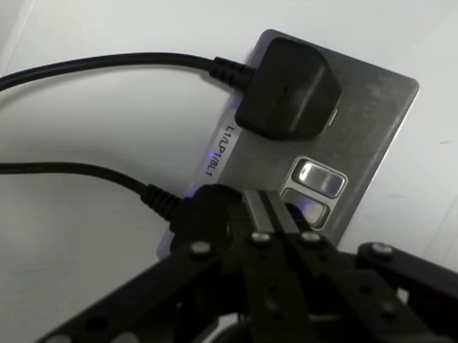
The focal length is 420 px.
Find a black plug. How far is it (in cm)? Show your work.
Position in the image: (292, 90)
Endpoints: (235, 118), (330, 69)
Apparent size = √((330 - 235)² + (118 - 69)²) = 107 px
Physical size ≈ 5.1 cm
Depth = focal length × physical size / apparent size = 420 × 5.1 / 107 = 20.0 cm
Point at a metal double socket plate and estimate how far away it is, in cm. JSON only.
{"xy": [319, 169], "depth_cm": 21.9}
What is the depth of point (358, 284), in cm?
9.7
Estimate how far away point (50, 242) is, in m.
0.276
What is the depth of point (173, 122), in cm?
25.0
